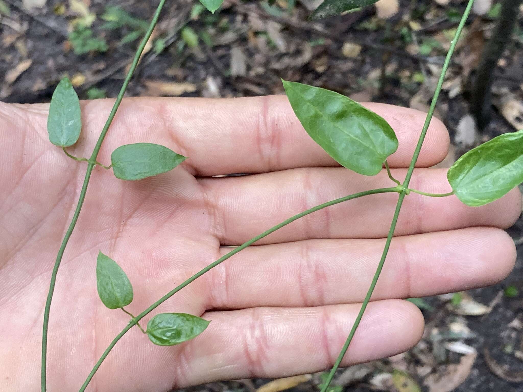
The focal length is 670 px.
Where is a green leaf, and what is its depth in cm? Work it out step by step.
Position in the image: (343, 128)
Edge pixels: (282, 80), (386, 158)
Size in pixels = √((386 − 282)² + (158 − 80)²) = 130 px
Real size ≈ 3.4 cm
Distance from the camera = focal length × real size ÷ size in pixels = 670 × 3.4 ÷ 130 = 17.5 cm
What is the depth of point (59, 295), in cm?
19.9
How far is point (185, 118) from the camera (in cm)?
20.9
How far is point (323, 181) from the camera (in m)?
0.208
